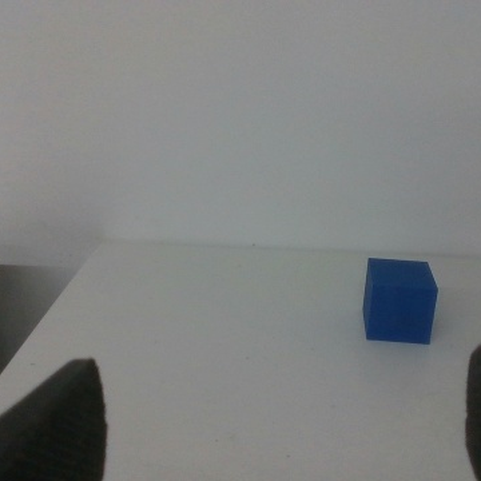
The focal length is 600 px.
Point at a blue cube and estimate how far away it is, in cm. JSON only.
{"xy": [401, 291], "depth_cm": 47.7}
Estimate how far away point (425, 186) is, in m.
0.629
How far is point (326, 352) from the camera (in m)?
0.484
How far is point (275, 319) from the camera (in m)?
0.528
